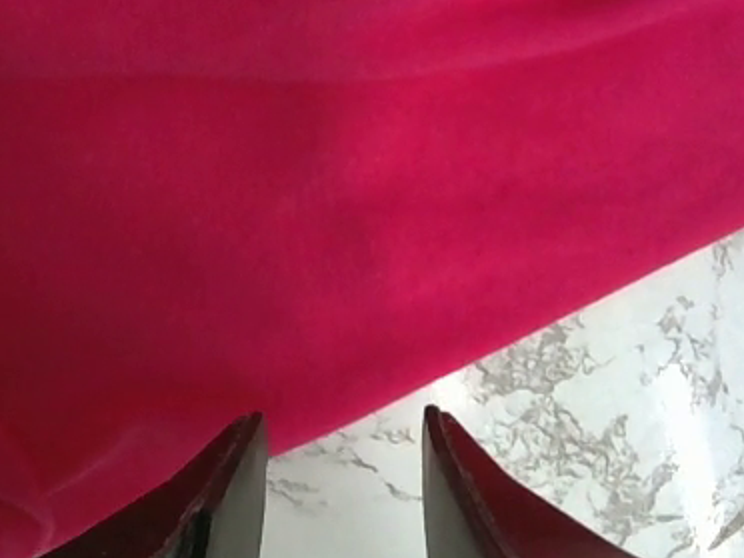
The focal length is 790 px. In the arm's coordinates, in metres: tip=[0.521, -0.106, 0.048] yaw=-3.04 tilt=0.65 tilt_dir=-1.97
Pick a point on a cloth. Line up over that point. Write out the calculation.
Cloth: pixel (103, 153)
Where the gripper would land: (296, 377)
Offset right in the image ≈ -0.036 m
Offset up in the image ≈ 0.050 m
Image right, in the arm's axes = (cos(yaw), sin(yaw)) = (cos(-3.04), sin(-3.04)) = (-0.995, -0.101)
Image up, in the arm's axes = (-sin(yaw), cos(yaw)) = (0.101, -0.995)
Move = offset right * image right + offset up * image up = -0.036 * (-0.995, -0.101) + 0.050 * (0.101, -0.995) = (0.041, -0.046) m
Target = tip + move = (0.521, -0.106) + (0.041, -0.046) = (0.562, -0.152) m
Distance to move = sqrt(0.041^2 + (-0.046)^2) = 0.062 m
Lined up before the move (within 0.02 m)? 0.062 >= 0.02, so no
